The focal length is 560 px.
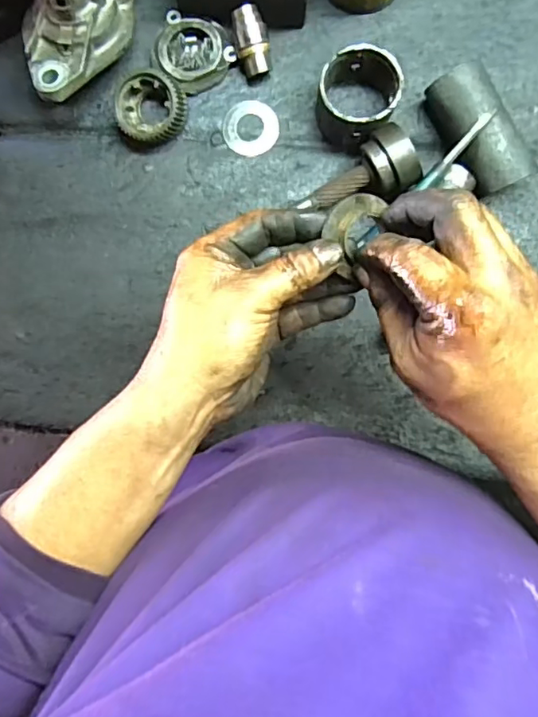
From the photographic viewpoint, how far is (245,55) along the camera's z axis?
18.80 inches

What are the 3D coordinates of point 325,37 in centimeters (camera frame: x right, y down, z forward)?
(5.3, -30.6, 50.3)

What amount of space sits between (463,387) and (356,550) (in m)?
0.092

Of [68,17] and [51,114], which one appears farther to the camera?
[51,114]

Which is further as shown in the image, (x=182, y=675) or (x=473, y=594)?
(x=473, y=594)

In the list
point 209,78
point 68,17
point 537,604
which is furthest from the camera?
point 209,78

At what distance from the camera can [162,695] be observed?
196 mm

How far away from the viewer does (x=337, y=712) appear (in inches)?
7.84

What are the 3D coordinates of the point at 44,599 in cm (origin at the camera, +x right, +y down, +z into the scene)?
(-11.8, 12.4, 30.1)

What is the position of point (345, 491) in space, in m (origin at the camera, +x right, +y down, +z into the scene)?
(0.037, 0.065, 0.298)

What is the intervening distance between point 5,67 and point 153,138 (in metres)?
0.175

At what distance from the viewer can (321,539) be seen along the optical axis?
0.269m

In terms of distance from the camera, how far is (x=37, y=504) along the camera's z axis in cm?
30.6

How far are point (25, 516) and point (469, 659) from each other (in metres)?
0.221

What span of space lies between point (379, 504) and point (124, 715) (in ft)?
0.483

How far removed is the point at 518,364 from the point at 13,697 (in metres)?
0.303

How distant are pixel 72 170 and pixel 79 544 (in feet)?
1.171

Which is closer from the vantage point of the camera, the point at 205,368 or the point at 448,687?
the point at 448,687

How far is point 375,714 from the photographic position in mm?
201

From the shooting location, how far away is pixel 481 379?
0.278 m

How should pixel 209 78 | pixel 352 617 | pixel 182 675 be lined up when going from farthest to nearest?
pixel 209 78, pixel 352 617, pixel 182 675

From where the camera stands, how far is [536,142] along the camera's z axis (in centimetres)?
50.8

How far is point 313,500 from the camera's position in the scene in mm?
291
